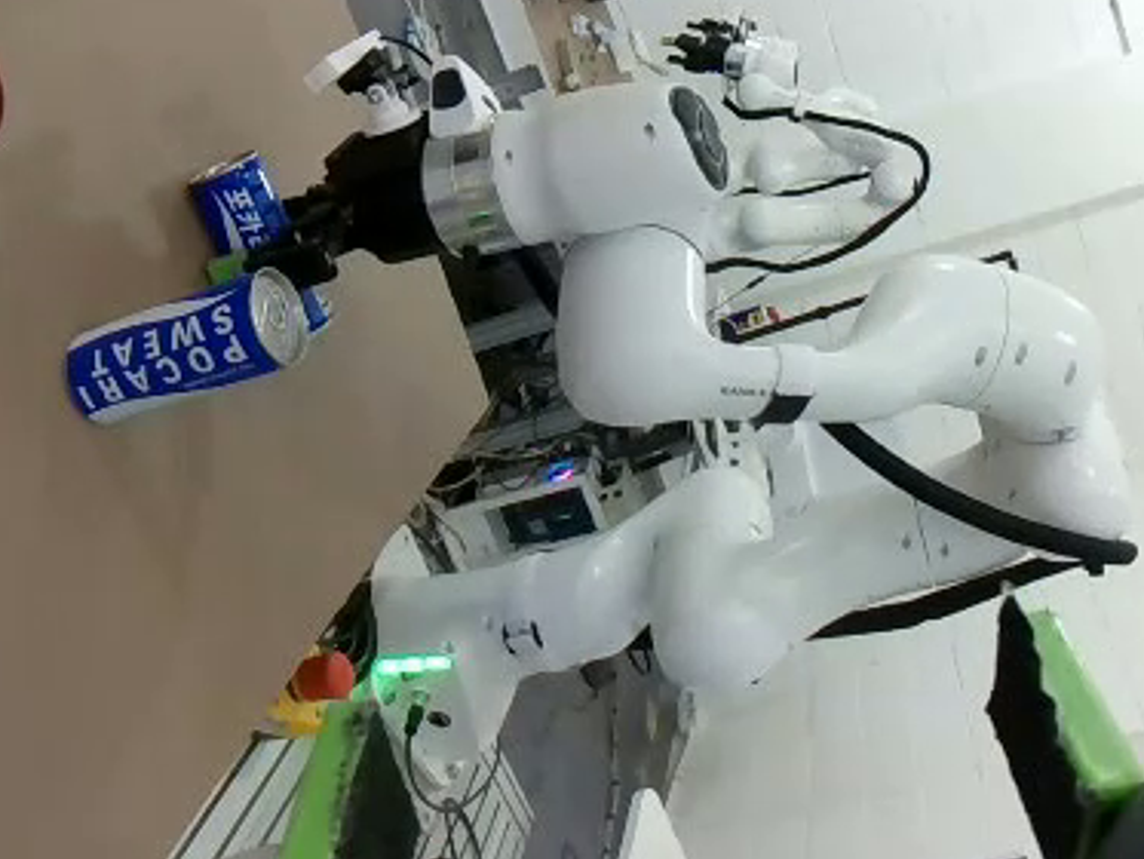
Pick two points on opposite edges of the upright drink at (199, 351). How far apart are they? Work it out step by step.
Physical size ≈ 4.9 cm
Edge pixels: (182, 300), (213, 390)
Size in the image = √((213 - 182)² + (390 - 300)²) = 95 px
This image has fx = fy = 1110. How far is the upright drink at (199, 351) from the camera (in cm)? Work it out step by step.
Depth = focal length × physical size / size in the image = 1110 × 4.9 / 95 = 57.3 cm
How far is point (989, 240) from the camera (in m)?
4.315
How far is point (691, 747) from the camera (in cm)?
434.7
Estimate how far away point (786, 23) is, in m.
4.124
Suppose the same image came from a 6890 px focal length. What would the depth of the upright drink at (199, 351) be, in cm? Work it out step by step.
Depth = focal length × physical size / size in the image = 6890 × 4.9 / 95 = 355.4 cm
